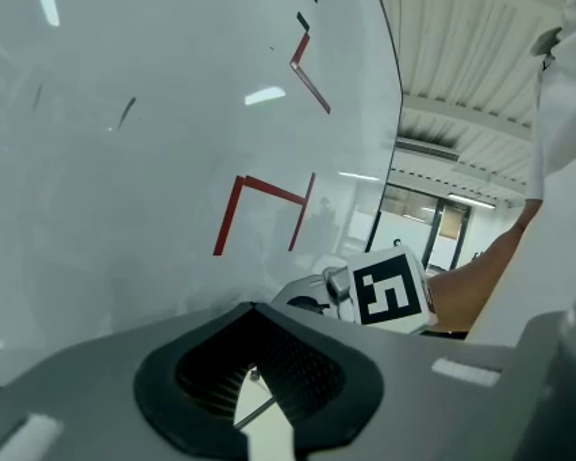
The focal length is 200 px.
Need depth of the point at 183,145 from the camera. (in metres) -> 0.126 m
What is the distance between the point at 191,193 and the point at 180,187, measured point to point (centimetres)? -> 1.1 cm
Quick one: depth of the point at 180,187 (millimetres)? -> 137 mm
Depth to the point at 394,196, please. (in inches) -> 173.5 in
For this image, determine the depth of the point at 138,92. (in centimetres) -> 8.7 cm
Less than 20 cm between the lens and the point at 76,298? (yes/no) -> Yes
